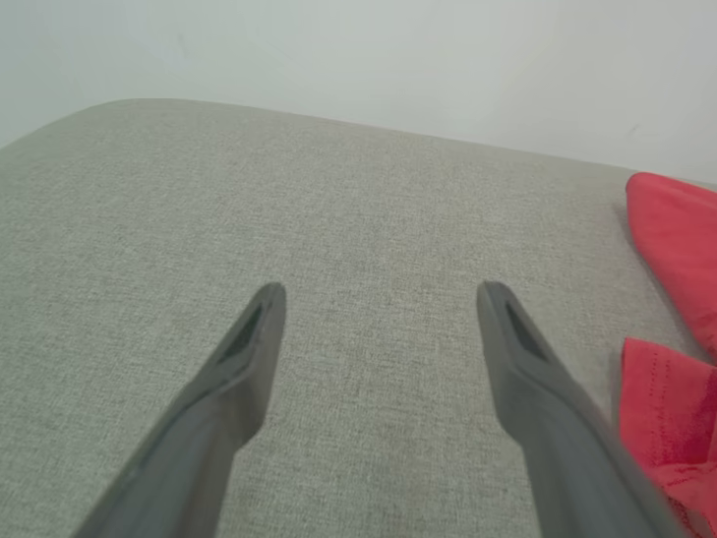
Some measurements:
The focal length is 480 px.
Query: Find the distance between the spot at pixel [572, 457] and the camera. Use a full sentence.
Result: Relative to the camera, the spot at pixel [572, 457] sits at a depth of 6.5 cm.
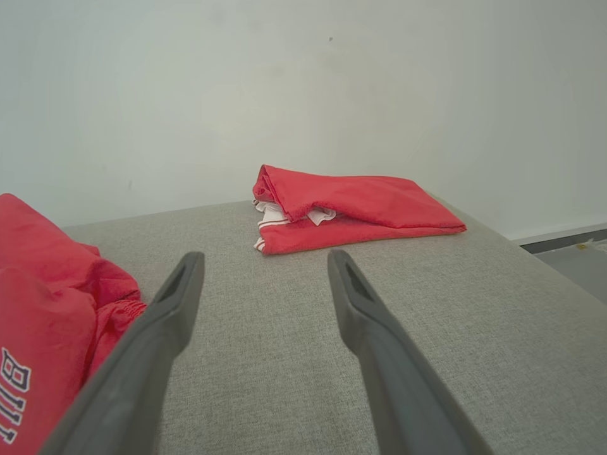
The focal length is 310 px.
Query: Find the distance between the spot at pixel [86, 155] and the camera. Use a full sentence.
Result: Relative to the camera, the spot at pixel [86, 155] sits at a depth of 50.4 cm.
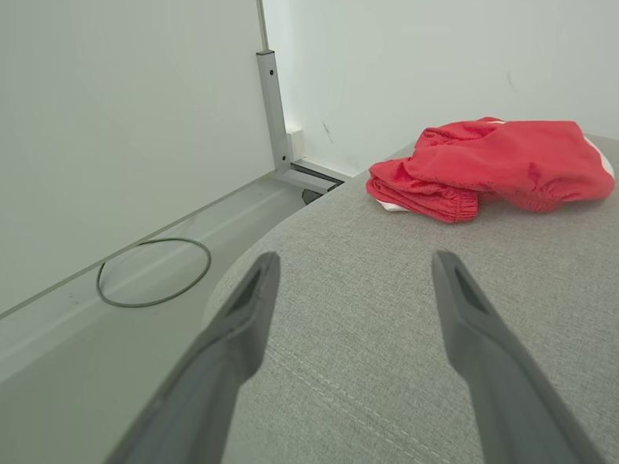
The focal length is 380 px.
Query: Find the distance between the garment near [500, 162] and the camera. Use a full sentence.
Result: Relative to the camera, the garment near [500, 162] sits at a depth of 27.6 cm.
